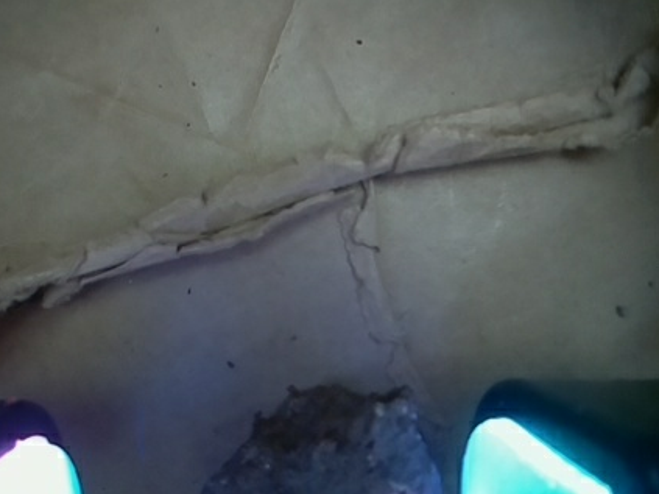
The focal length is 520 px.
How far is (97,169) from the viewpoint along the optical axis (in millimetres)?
83

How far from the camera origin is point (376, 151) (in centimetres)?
8.1

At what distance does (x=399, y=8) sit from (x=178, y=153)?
0.043 m

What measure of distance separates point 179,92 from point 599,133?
0.217 feet

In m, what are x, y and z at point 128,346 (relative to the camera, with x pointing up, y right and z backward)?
(-0.018, -0.036, -0.089)

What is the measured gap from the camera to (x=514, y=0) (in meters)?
0.084

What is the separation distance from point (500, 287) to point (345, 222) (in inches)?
1.11

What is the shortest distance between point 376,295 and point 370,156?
23 mm

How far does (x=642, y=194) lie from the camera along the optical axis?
0.090 metres

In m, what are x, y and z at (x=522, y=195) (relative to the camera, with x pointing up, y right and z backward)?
(0.008, 0.032, -0.090)

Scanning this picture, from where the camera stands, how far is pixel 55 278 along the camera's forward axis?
72 millimetres

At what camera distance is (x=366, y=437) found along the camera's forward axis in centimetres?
6.8

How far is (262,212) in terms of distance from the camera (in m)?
0.083

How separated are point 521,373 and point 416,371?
0.057ft

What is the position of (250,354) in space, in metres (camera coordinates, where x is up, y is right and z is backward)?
(-0.019, -0.014, -0.090)

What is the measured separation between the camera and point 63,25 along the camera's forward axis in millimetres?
83

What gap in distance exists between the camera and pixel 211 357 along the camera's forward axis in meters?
0.090

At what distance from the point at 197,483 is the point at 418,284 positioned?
0.177ft
